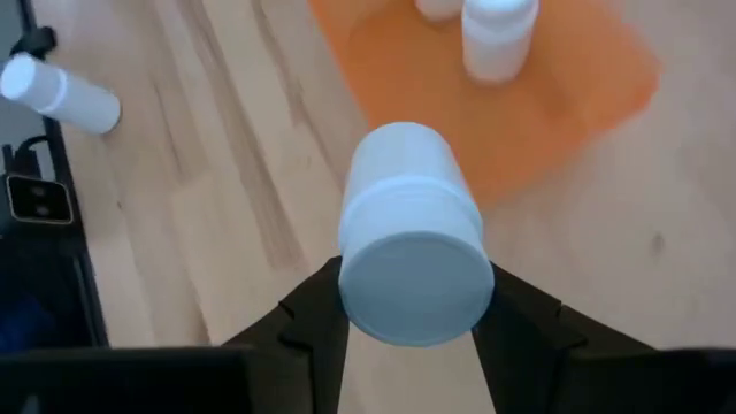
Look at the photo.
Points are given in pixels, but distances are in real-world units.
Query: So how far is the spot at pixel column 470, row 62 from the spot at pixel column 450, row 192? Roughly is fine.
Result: 17 cm
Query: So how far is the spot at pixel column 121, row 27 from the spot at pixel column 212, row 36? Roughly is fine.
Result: 11 cm
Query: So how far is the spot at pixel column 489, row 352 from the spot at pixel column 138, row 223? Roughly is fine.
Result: 32 cm
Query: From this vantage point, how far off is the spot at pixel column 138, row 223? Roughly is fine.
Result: 31 cm
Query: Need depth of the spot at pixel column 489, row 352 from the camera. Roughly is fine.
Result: 9 cm
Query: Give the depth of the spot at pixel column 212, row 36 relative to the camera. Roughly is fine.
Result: 32 cm
